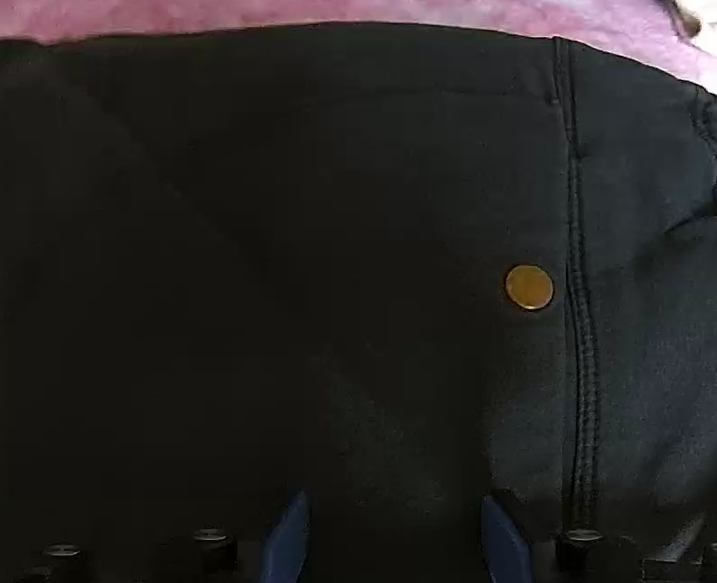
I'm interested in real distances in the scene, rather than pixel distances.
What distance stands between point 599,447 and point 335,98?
0.361ft

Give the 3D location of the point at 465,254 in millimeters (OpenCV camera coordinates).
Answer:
(24, -9, 154)

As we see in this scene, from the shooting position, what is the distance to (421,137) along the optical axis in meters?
0.169

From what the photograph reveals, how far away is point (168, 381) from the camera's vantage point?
143mm

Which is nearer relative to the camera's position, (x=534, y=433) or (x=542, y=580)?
(x=542, y=580)

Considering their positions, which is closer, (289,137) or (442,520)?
(442,520)

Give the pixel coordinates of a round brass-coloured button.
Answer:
(530, 288)

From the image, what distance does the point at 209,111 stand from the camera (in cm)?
17.5

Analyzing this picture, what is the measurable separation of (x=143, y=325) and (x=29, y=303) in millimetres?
32

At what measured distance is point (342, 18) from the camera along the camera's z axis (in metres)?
0.319

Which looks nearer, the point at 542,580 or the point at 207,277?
the point at 542,580

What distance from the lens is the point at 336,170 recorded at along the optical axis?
166 millimetres

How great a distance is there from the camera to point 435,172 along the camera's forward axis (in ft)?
0.539

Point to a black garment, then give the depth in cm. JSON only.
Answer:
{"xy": [210, 300], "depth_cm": 15.1}

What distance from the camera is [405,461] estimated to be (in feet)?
0.447

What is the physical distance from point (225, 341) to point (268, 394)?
1.6cm

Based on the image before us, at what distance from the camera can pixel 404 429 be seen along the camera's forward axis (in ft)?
0.455

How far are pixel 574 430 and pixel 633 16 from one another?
305mm

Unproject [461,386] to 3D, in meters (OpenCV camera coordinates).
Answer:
(0.022, 0.020, 0.142)
